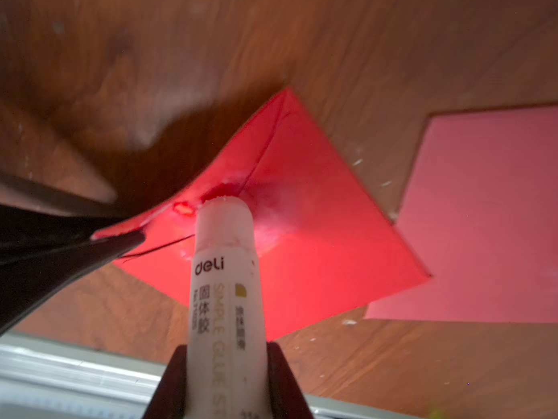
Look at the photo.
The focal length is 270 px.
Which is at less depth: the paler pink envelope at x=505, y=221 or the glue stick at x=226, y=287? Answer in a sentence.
Of the paler pink envelope at x=505, y=221 and the glue stick at x=226, y=287, nearest the camera position is the glue stick.
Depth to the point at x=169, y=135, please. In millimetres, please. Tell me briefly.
The point at x=169, y=135 sits 92 mm from the camera.
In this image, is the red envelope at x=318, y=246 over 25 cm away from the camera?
No
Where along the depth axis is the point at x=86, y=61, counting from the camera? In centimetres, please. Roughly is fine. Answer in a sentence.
From where the picture was taken, the point at x=86, y=61 is about 7 cm away.
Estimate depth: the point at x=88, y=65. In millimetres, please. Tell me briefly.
The point at x=88, y=65 is at a depth of 76 mm.
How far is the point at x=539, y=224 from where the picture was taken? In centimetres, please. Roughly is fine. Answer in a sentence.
From where the picture was taken, the point at x=539, y=224 is about 13 cm away.
